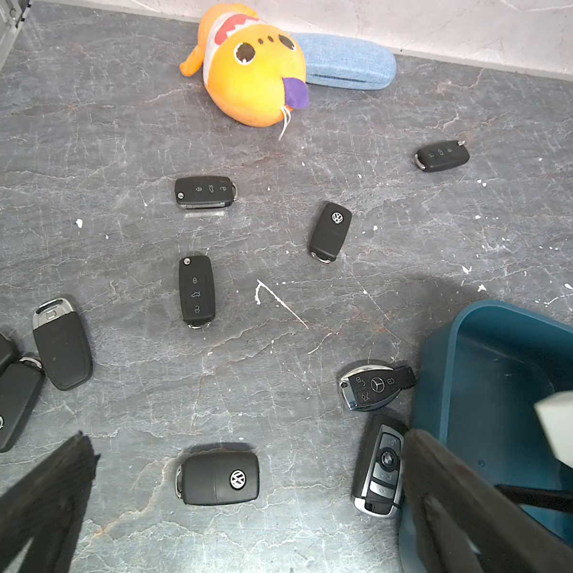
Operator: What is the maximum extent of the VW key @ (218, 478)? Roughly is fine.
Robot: 69 mm
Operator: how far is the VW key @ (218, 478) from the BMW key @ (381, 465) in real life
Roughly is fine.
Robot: 139 mm
